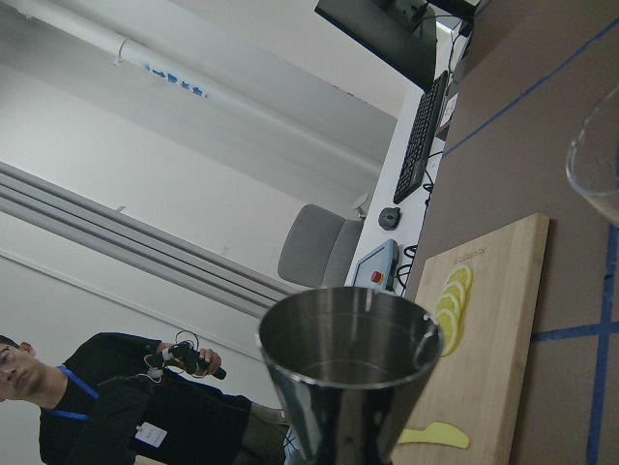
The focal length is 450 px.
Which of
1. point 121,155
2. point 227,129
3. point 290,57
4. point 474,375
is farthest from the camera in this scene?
point 227,129

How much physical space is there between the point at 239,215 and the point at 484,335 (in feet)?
7.721

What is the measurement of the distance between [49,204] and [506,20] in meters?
0.870

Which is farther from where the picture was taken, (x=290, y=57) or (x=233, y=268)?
(x=290, y=57)

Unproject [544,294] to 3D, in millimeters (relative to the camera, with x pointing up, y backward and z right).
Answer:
(-61, -466, 243)

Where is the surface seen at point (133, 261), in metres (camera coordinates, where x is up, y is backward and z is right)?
(-0.037, -0.648, -0.253)

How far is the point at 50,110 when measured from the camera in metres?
2.623

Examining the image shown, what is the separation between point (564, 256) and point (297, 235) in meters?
1.906

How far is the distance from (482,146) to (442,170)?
0.396 ft

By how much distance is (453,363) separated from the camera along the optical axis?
53.5 cm

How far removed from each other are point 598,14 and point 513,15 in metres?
0.297

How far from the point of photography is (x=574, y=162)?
0.199 meters

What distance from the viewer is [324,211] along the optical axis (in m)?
2.412

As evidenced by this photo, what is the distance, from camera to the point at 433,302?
2.088 ft

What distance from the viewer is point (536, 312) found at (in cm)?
46.6

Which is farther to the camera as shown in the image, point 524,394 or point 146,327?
point 146,327

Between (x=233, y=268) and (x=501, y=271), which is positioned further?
(x=233, y=268)

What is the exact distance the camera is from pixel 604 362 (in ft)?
1.209

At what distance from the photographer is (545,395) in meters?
0.410

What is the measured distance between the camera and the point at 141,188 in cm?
264.1

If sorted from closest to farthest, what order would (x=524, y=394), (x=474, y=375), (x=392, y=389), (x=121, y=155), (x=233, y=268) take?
(x=392, y=389)
(x=524, y=394)
(x=474, y=375)
(x=233, y=268)
(x=121, y=155)

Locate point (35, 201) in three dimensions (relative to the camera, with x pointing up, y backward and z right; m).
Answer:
(0.046, -0.625, -0.382)

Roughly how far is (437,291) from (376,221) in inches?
32.75
